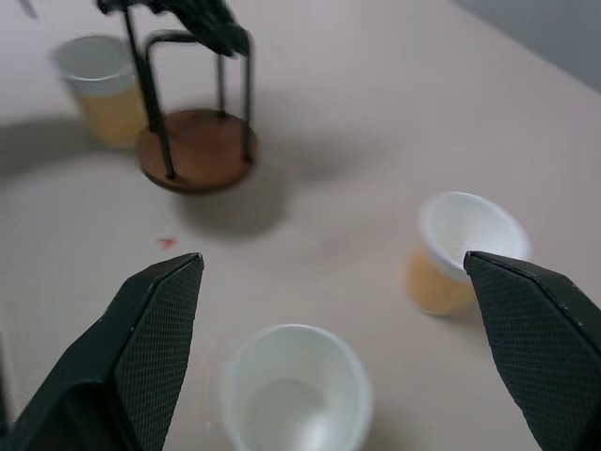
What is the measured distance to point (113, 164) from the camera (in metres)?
0.358

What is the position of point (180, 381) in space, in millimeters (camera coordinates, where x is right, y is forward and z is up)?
(-27, 83, -35)

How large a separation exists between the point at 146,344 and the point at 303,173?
0.326m

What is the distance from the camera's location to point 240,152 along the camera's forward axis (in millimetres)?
319

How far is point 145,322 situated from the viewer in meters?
0.066

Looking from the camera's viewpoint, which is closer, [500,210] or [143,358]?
[143,358]

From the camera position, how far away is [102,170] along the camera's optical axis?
0.352 meters

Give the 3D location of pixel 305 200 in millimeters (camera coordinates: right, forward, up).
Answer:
(5, 364, 25)

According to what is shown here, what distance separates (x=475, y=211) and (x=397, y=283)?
88 millimetres

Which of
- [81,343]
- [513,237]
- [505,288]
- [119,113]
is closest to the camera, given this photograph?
[81,343]

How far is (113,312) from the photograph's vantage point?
0.068 m

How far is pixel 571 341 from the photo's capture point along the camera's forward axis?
6.5cm

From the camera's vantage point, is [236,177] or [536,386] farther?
[236,177]

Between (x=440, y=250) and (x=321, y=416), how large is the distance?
13.7 centimetres

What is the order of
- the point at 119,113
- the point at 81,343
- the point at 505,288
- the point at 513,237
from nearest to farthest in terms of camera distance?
the point at 81,343 < the point at 505,288 < the point at 513,237 < the point at 119,113

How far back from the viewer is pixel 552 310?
0.228 feet

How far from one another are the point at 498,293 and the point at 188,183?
251 millimetres

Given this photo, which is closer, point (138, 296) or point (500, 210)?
point (138, 296)

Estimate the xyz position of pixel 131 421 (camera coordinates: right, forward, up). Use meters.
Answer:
(-0.028, 0.061, -0.033)

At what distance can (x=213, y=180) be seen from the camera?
0.296 m

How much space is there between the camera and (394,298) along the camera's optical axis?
314 millimetres

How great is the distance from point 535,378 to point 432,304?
23.3 cm

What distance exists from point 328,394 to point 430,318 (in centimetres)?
11.4
